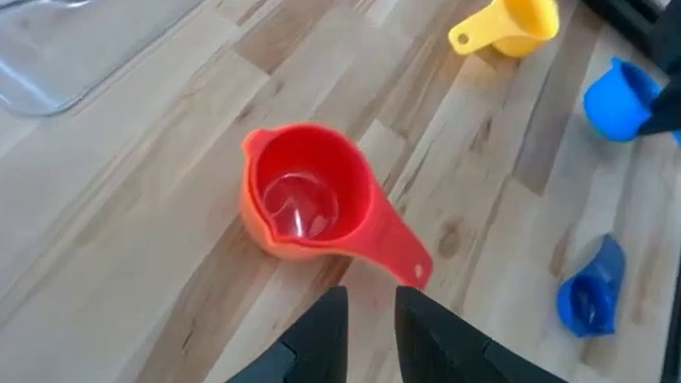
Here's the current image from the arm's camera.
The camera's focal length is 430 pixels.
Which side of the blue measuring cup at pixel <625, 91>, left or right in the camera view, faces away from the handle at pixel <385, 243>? right
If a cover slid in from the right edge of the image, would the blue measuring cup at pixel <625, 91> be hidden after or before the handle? before
